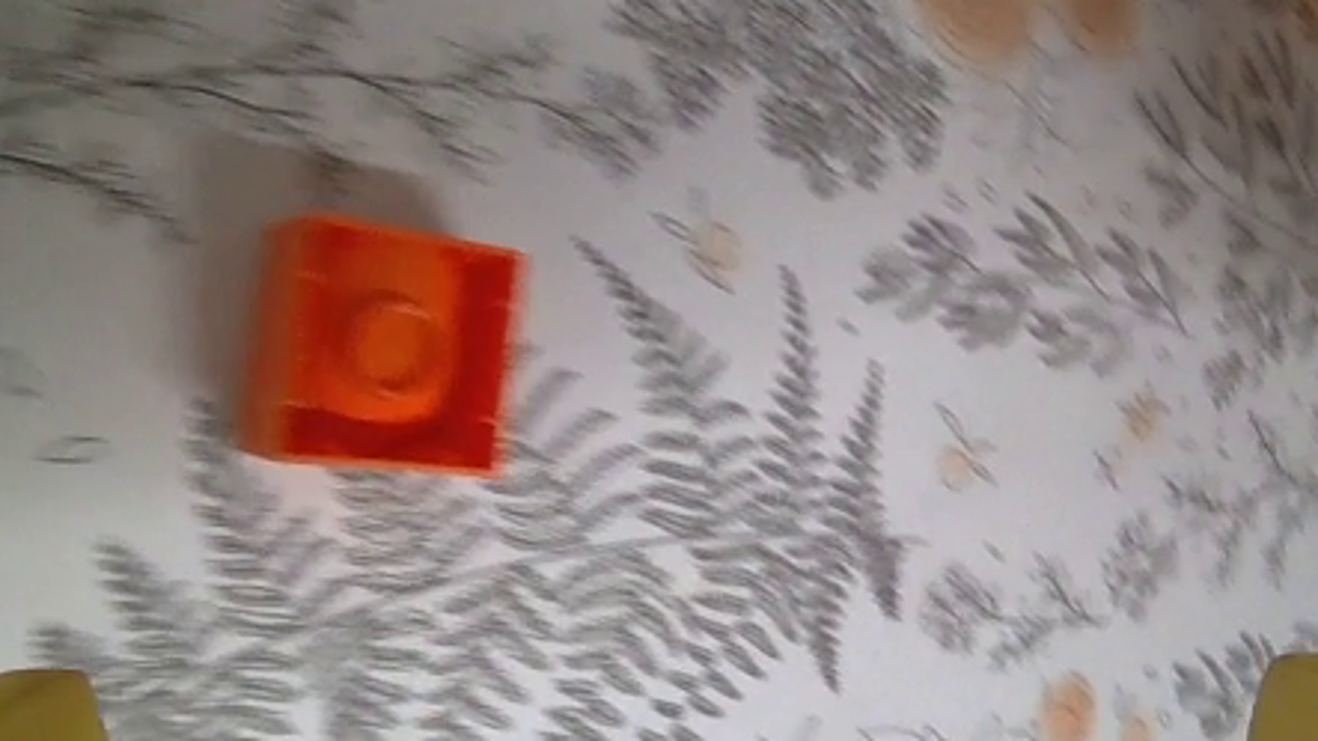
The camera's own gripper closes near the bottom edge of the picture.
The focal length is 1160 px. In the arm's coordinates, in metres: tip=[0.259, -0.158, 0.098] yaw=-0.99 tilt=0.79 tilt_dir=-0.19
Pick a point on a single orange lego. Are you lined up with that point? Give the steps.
Single orange lego: pixel (385, 343)
Going straight down, the gripper lands at: (328, 576)
Gap right in the image ≈ 0.002 m
Gap up in the image ≈ 0.032 m
Image right, in the arm's axes = (cos(yaw), sin(yaw)) = (cos(-0.99), sin(-0.99)) = (0.549, -0.836)
Image up, in the arm's axes = (-sin(yaw), cos(yaw)) = (0.836, 0.549)
Move = gap right · image right + gap up · image up = 0.002 · (0.549, -0.836) + 0.032 · (0.836, 0.549) = (0.028, 0.016) m
New position = tip + move = (0.259, -0.158) + (0.028, 0.016) = (0.287, -0.142) m
Distance to move = √(0.028² + 0.016²) = 0.032 m
Lined up (within 0.02 m)? 0.032 ≥ 0.02, so no
